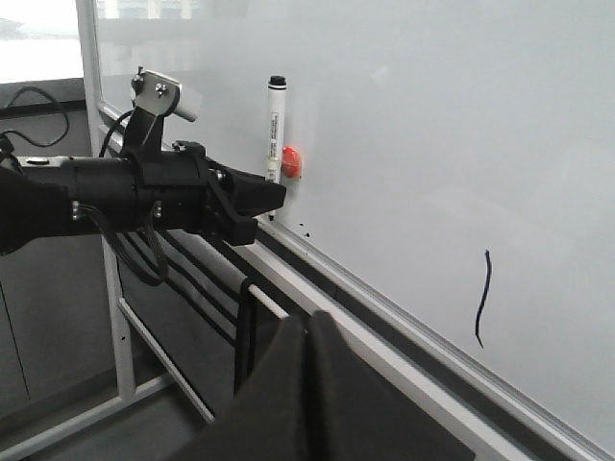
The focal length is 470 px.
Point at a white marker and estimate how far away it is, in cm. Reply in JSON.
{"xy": [276, 82], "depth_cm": 39.3}
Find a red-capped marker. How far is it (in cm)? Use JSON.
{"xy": [291, 157], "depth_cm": 42.4}
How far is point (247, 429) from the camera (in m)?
0.068
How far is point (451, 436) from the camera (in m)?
0.365
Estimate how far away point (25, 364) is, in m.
0.947
